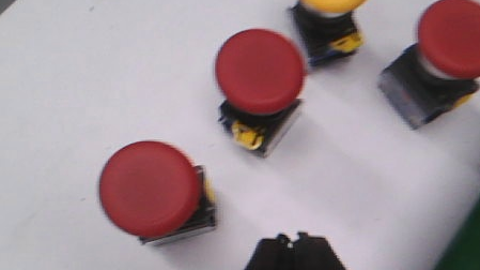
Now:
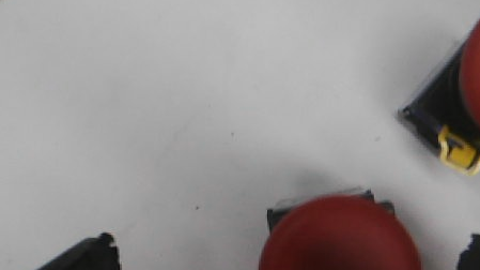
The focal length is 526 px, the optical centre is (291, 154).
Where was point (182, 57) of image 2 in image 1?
[72, 98]
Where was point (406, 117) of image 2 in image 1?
[221, 124]
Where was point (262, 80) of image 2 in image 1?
[129, 110]
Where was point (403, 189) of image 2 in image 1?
[229, 176]
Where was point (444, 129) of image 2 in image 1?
[235, 122]
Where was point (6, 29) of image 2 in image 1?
out of view
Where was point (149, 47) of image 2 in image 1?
[49, 93]
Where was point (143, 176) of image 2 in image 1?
[42, 179]
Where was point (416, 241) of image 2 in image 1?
[240, 211]
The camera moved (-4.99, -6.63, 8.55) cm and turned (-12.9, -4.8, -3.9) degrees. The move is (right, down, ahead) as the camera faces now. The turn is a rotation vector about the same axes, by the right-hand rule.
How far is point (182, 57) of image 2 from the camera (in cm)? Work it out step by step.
Same point in image 1: (72, 98)
Lens distortion: small
With the camera's turn undone = (72, 98) rotated by (12.9, 4.8, 3.9) degrees = (120, -37)
Disparity in y = -37 - 57 = -94 px
Pixels from centre = -37 - 154 = -191 px
Depth = (focal length * move down - pixels from centre * move ahead) / disparity = (526 * (-6.63) - (-191) * 8.55) / (-94) = (-3487.38 - (-1633.05)) / (-94) = -1854.33 / (-94) = 19.7 cm
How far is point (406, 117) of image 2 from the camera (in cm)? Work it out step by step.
Same point in image 1: (221, 124)
Lens distortion: small
With the camera's turn undone = (221, 124) rotated by (12.9, 4.8, 3.9) degrees = (270, -1)
Disparity in x = 270 - 406 = -136 px
Pixels from centre = 270 - 291 = -21 px
Depth = (focal length * move right - pixels from centre * move ahead) / disparity = (526 * (-4.99) - (-21) * 8.55) / (-136) = (-2624.74 - (-179.55)) / (-136) = -2445.19 / (-136) = 18.0 cm
